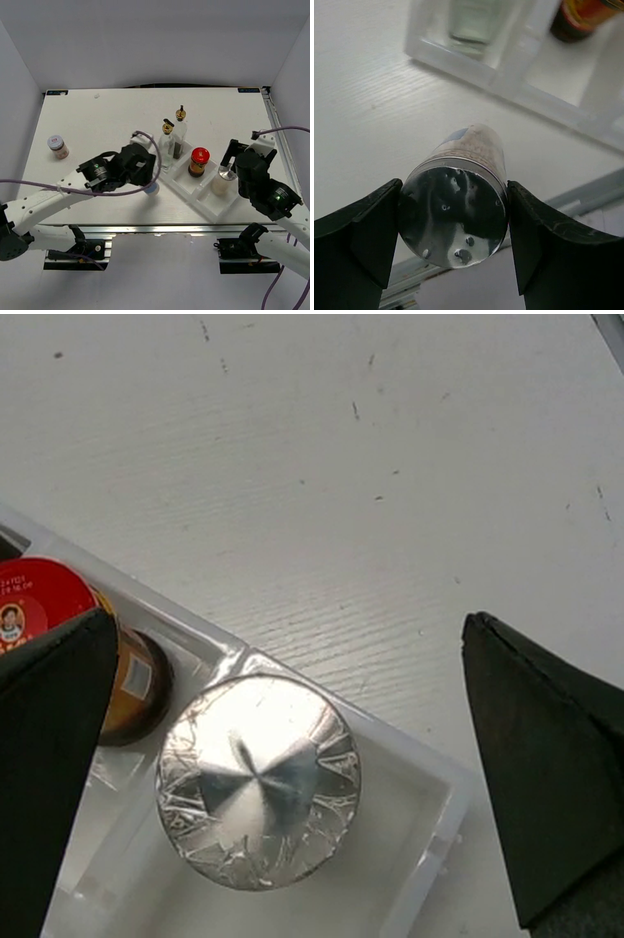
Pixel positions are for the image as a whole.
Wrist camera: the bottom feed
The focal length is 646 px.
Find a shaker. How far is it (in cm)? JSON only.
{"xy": [260, 779], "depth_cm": 20.9}
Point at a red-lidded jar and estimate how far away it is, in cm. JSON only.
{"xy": [17, 620], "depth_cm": 25.5}
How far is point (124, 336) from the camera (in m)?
0.482
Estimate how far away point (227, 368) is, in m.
0.466
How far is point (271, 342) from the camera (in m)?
0.472
